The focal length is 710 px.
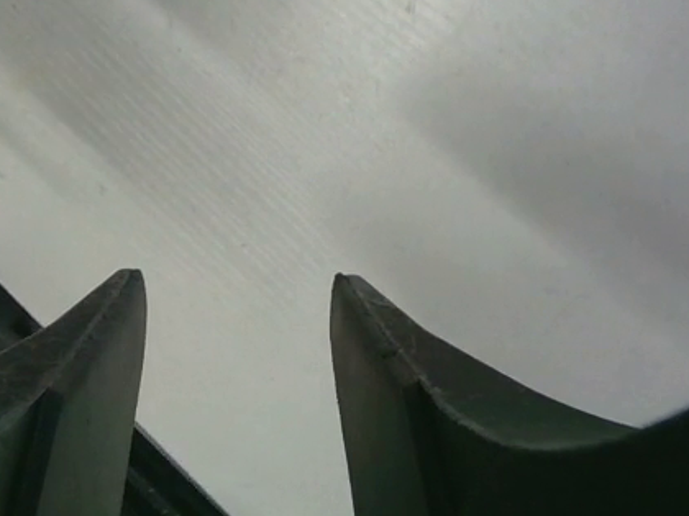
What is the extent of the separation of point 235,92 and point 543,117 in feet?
0.306

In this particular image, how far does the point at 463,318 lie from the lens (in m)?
0.229

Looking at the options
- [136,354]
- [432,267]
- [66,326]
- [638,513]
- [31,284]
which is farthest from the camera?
[31,284]

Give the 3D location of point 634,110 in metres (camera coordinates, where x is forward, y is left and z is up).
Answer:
(0.182, -0.070, 0.037)

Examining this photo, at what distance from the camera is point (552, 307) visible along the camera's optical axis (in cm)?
21.5

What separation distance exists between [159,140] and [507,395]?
0.187 m

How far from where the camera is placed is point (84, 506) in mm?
95

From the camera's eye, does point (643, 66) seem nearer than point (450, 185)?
Yes

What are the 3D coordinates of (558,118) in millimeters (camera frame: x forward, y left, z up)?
(190, -55, 36)

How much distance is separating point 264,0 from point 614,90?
0.323 feet

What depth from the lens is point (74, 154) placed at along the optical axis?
0.263m

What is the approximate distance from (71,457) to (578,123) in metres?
0.150

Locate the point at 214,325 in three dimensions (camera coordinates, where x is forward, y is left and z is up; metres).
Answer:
(0.274, 0.051, -0.026)

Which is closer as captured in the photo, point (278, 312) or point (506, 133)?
point (506, 133)

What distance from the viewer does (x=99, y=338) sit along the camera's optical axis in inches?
4.02

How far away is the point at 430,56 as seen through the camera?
195mm

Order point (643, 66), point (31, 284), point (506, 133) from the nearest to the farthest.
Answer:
1. point (643, 66)
2. point (506, 133)
3. point (31, 284)

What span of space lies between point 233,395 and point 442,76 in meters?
0.157

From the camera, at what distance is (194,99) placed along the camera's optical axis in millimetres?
230

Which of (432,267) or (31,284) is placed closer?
(432,267)

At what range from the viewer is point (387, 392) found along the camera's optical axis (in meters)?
0.095

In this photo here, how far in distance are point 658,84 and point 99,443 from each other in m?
0.150

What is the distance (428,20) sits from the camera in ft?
0.624
